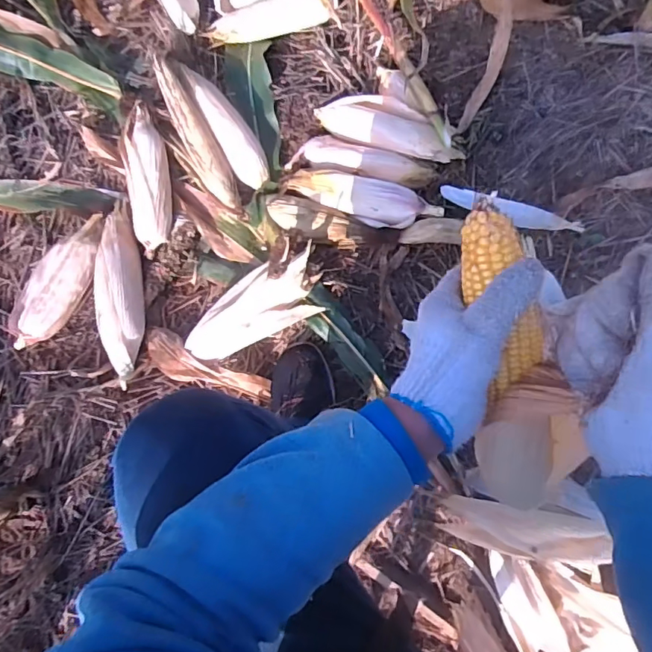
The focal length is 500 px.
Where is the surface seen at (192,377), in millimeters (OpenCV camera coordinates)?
(-219, 85, 826)

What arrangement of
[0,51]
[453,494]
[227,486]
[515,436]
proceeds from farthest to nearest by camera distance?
[0,51] → [453,494] → [515,436] → [227,486]

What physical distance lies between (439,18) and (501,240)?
75.4 cm

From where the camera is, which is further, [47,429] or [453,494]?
[47,429]

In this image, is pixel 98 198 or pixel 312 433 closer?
pixel 312 433

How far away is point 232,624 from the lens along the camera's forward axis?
0.30 metres

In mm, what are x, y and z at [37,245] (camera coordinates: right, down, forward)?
(-527, -148, 921)

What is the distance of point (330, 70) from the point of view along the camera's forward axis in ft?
3.00

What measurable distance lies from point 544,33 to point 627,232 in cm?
38.9

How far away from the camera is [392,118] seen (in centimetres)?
83.8

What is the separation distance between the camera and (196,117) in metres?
0.84

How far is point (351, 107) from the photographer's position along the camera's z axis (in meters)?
0.86

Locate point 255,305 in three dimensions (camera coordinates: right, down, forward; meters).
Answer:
(-0.110, -0.032, 0.786)

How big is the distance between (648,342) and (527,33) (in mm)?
824

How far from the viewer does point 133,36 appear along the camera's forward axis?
3.165 ft

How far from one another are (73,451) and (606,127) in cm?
104.1

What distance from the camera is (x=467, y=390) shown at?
12.89 inches

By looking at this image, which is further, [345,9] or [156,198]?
[345,9]

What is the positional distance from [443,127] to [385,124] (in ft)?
0.32

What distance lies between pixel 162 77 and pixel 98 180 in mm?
217

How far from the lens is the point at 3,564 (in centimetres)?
83.1

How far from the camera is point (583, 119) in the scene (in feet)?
2.75

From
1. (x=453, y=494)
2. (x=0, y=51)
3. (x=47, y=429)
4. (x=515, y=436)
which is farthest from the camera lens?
(x=0, y=51)
